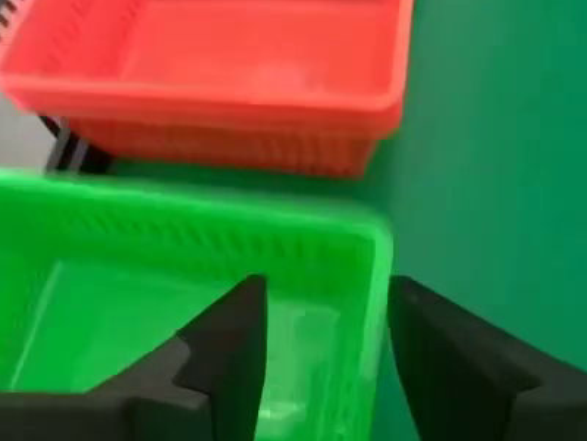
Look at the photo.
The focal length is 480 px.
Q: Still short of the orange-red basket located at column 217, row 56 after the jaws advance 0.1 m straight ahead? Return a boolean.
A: True
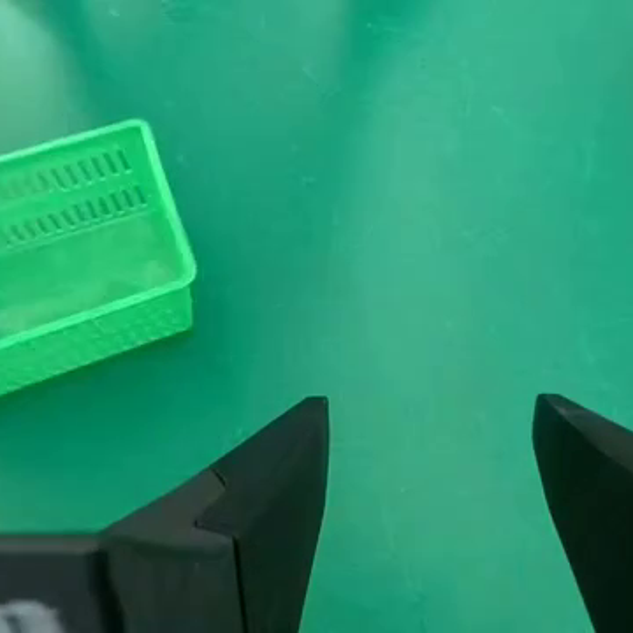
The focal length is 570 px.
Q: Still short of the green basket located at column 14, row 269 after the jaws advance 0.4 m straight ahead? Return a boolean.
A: False
